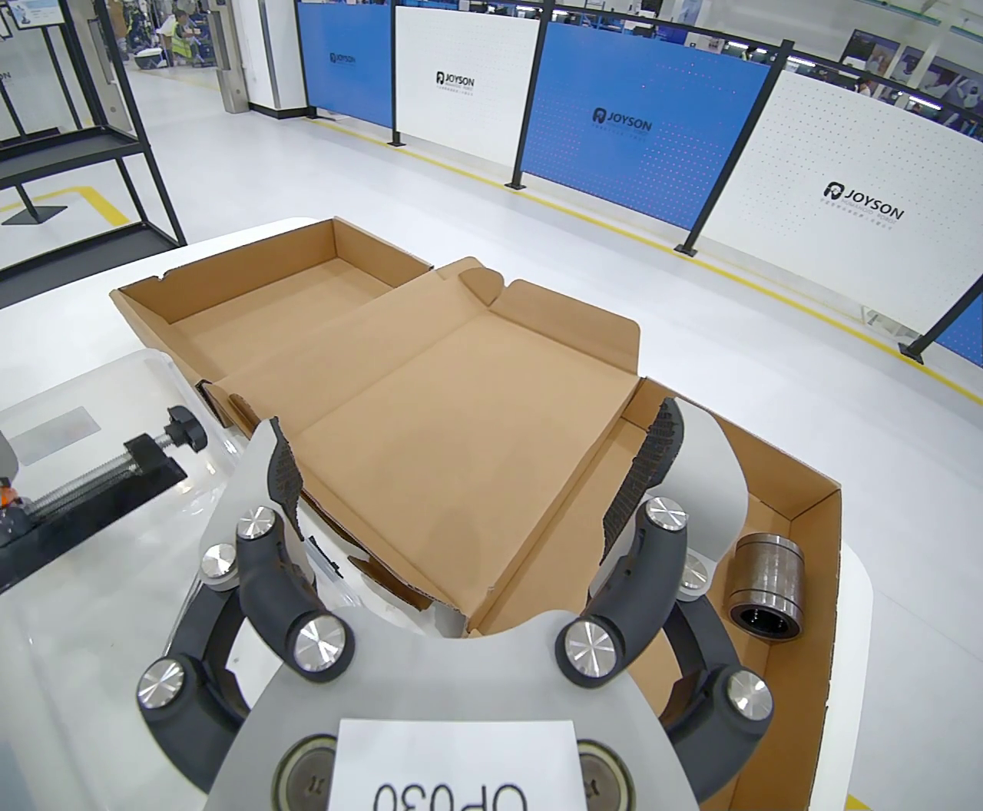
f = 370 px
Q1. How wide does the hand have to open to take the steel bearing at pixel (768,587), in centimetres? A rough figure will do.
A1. Somewhere near 6 centimetres.

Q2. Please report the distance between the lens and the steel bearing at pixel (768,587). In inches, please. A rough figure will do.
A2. 11 inches or so.

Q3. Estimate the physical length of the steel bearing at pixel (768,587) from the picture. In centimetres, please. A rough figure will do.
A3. Somewhere around 8 centimetres.

